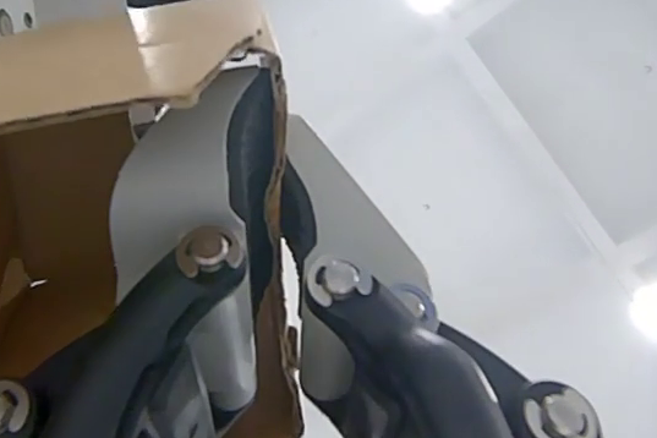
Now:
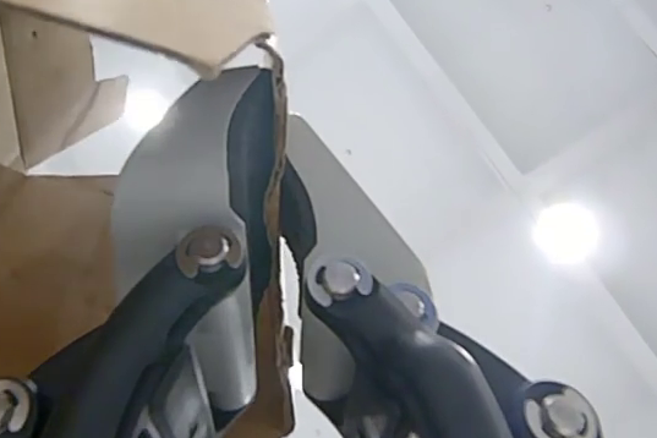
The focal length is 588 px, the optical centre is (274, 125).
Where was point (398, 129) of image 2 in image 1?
[481, 187]
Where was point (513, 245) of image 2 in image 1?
[603, 320]
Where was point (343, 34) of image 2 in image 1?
[428, 87]
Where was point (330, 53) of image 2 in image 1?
[414, 105]
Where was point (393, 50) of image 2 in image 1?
[479, 106]
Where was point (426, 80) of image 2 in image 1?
[513, 138]
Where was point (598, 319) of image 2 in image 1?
out of view
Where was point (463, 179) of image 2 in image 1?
[549, 244]
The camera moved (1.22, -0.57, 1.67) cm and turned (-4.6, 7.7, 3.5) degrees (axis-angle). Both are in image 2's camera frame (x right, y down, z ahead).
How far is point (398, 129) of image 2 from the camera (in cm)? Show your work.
In image 1: (481, 187)
Lens distortion: small
With the camera's turn undone = (481, 187) rotated by (4.6, -7.7, -3.5) degrees = (397, 128)
Shift in x = 397 - 398 = -1 px, too small to triangulate
Depth by eye ~ 791.8 cm
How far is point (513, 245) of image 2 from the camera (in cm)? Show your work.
In image 1: (603, 320)
Lens distortion: small
With the camera's turn undone = (603, 320) rotated by (4.6, -7.7, -3.5) degrees = (509, 242)
Shift in x = 509 - 513 = -4 px, too small to triangulate
Depth by eye ~ 752.2 cm
